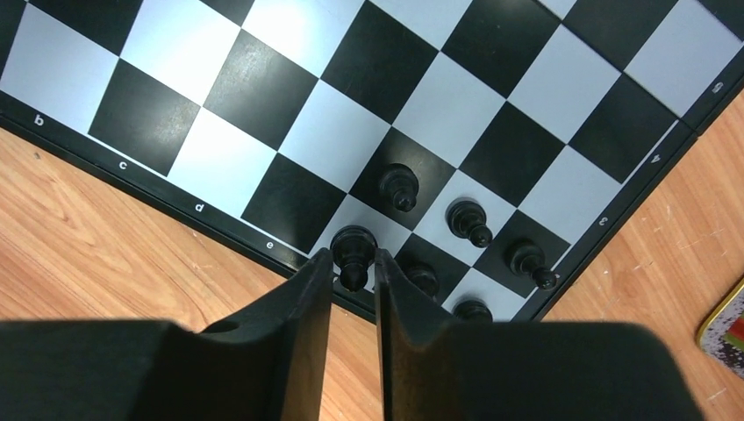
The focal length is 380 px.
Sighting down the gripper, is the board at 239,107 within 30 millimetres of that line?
nope
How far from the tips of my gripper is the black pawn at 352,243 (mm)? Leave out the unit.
6
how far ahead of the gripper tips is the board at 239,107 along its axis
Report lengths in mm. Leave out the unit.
37
